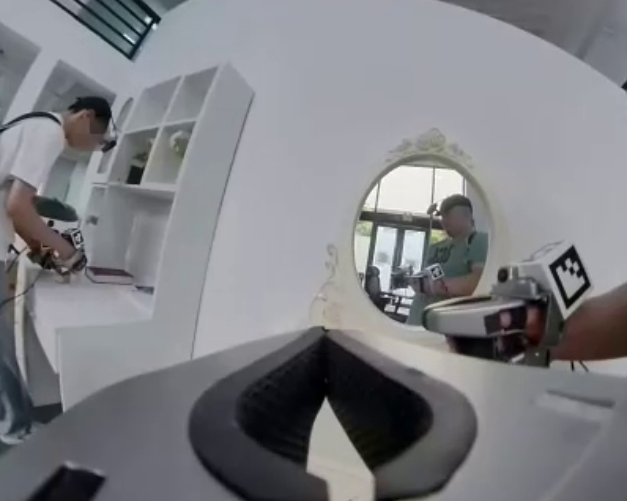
Is it the spot at x=170, y=40 or the spot at x=402, y=300 that's closer to the camera?
Options: the spot at x=170, y=40 | the spot at x=402, y=300
Answer: the spot at x=402, y=300
Quick one: depth of the spot at x=333, y=5?
Options: 96.1 cm | 142.7 cm
Answer: 96.1 cm
Tell me if the spot at x=262, y=18 is beyond 300 cm from the camera.
Options: Yes | No
Answer: No
Where along the depth axis is the spot at x=219, y=251, counting from the camera?
Options: 103.7 cm | 159.4 cm
Answer: 103.7 cm
What is the distance between the camera and the spot at x=93, y=200?
Options: 206.0 cm | 114.5 cm
Answer: 114.5 cm
